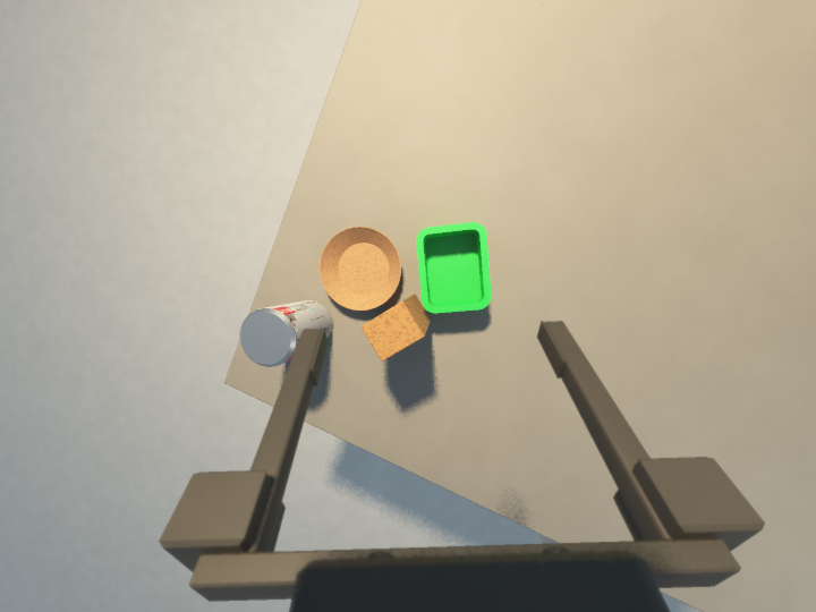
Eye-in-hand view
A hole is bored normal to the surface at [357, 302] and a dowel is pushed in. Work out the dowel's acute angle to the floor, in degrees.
43 degrees

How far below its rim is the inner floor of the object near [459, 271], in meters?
0.04 metres

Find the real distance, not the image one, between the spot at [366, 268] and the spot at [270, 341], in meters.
0.16 metres

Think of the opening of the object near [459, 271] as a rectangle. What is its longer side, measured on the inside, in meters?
0.09 metres

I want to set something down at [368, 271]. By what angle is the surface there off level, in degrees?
0 degrees

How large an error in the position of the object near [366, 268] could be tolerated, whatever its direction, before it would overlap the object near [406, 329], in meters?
0.01 metres

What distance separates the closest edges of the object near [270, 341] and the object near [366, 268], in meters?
0.02 metres

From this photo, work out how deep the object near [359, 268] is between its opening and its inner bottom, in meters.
0.02 metres

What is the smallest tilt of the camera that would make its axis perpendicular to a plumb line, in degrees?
81 degrees

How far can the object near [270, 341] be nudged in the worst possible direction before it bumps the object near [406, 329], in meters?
0.08 metres

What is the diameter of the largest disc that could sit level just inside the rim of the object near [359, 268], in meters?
0.11 metres

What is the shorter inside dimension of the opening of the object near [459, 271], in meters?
0.07 metres

